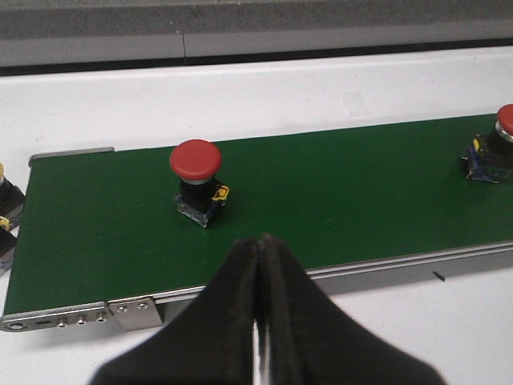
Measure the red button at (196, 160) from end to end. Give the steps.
Real size ≈ 3.8 cm
Endpoints: (170, 160), (220, 160)
Apparent size = 220 - 170 = 50 px
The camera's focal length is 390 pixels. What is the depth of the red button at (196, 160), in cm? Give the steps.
Depth = focal length · real size / apparent size = 390 · 3.8 / 50 = 29.6 cm
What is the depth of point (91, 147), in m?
0.476
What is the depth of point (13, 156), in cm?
46.1
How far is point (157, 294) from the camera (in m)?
0.309
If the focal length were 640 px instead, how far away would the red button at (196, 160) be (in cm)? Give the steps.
Depth = focal length · real size / apparent size = 640 · 3.8 / 50 = 48.6 cm
